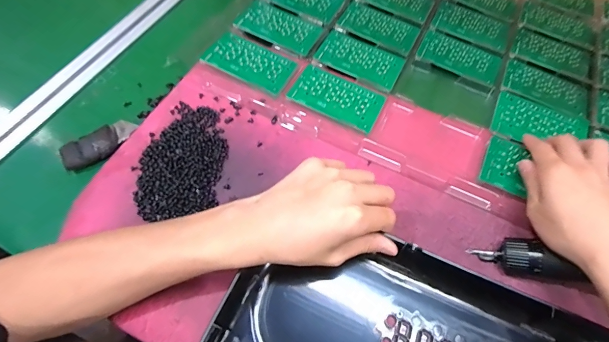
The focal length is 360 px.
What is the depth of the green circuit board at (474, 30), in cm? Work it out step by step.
Endpoints: (435, 13), (507, 40)
Real size ~ 11.2 cm
Size in the image = sqrt((507 - 435)**2 + (40 - 13)**2) = 77 px
Distance = focal length * real size / size in the image = 360 * 11.2 / 77 = 52.4 cm
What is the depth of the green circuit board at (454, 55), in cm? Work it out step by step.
Endpoints: (420, 43), (498, 74)
Real size ~ 11.3 cm
Size in the image = sqrt((498 - 420)**2 + (74 - 43)**2) = 84 px
Distance = focal length * real size / size in the image = 360 * 11.3 / 84 = 48.4 cm
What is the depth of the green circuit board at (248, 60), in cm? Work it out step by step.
Endpoints: (211, 45), (288, 80)
Real size ~ 10.4 cm
Size in the image = sqrt((288 - 211)**2 + (80 - 45)**2) = 85 px
Distance = focal length * real size / size in the image = 360 * 10.4 / 85 = 44.0 cm
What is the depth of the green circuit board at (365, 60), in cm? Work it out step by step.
Endpoints: (321, 43), (398, 76)
Real size ~ 10.9 cm
Size in the image = sqrt((398 - 321)**2 + (76 - 43)**2) = 84 px
Distance = focal length * real size / size in the image = 360 * 10.9 / 84 = 46.7 cm
